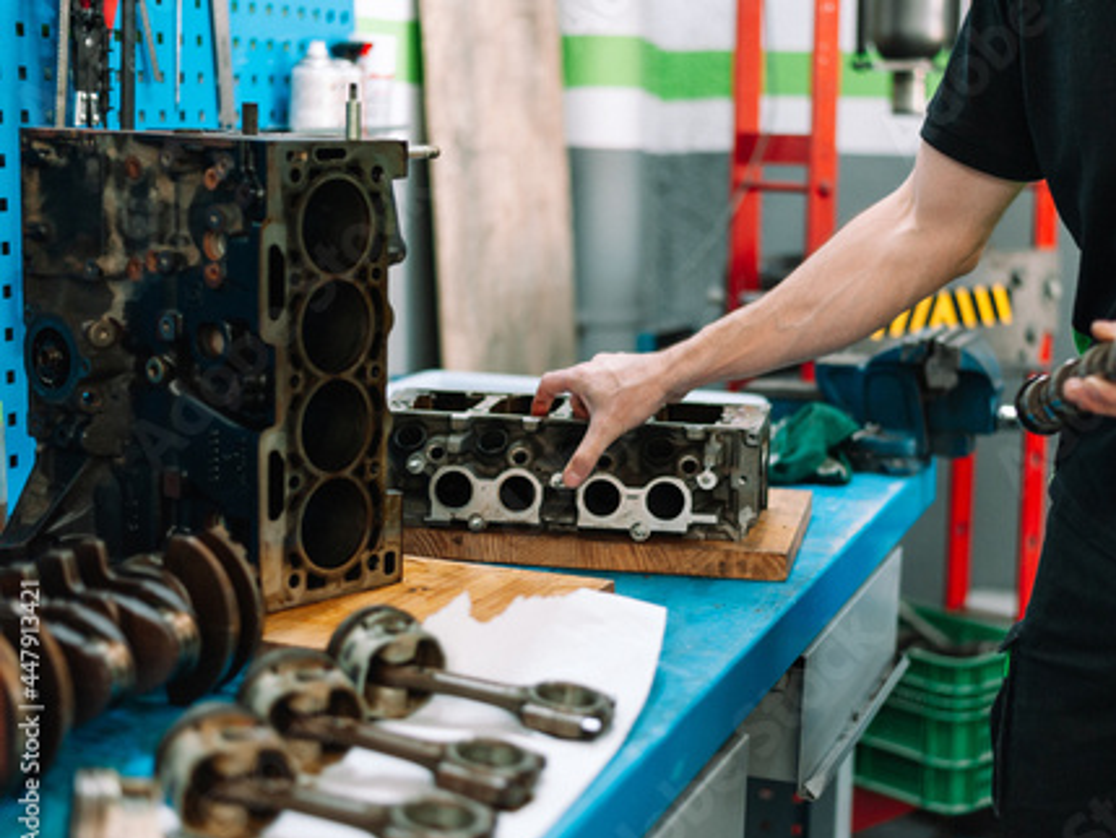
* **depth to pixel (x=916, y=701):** 335 cm
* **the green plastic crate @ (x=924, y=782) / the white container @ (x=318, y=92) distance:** 148 cm
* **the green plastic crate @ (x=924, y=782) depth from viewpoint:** 337 cm
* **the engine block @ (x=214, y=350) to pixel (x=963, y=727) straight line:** 172 cm
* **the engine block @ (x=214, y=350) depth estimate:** 196 cm
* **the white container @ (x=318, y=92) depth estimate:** 265 cm
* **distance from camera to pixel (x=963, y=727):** 333 cm
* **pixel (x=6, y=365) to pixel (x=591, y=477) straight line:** 61 cm
